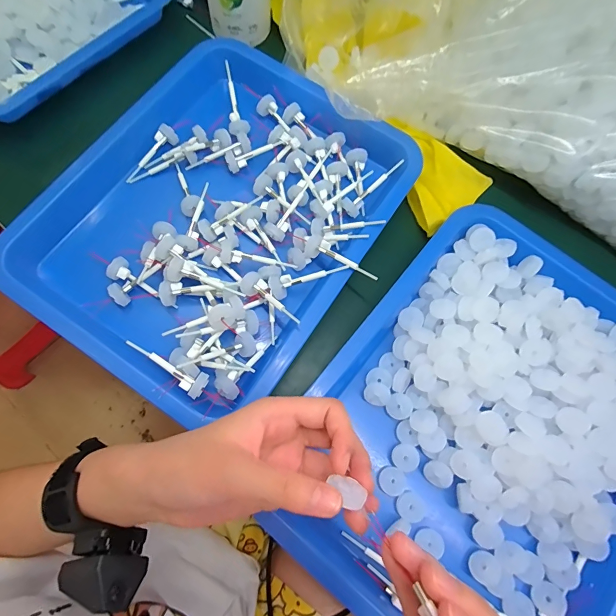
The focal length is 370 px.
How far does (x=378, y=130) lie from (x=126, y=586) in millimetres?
416

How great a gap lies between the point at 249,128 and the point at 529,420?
0.362m

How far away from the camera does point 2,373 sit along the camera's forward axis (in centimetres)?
91.9

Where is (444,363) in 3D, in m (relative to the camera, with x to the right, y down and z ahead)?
(0.106, 0.044, 0.294)

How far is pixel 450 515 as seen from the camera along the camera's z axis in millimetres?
295

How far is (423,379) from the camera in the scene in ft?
0.983

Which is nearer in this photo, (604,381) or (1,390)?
(604,381)

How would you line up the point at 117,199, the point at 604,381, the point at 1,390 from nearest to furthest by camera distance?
the point at 604,381
the point at 117,199
the point at 1,390

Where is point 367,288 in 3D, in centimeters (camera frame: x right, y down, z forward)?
(5.7, -1.9, 36.7)

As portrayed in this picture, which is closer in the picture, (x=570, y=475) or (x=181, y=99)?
(x=570, y=475)

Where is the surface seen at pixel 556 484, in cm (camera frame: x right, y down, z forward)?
(18.0, 12.9, 27.6)

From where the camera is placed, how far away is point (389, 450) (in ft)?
0.992

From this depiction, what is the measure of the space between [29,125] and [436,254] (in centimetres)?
44.1

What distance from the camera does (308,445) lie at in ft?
0.759

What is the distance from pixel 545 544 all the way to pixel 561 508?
0.037m

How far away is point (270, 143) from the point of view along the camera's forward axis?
0.372m

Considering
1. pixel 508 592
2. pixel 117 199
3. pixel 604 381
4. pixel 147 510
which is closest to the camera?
pixel 147 510

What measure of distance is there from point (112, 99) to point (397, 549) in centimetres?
51.6

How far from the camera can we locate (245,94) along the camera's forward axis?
386 millimetres

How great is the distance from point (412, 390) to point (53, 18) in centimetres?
52.5

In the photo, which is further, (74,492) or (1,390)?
(1,390)

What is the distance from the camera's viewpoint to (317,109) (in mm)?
381

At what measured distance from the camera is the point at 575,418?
0.297 meters
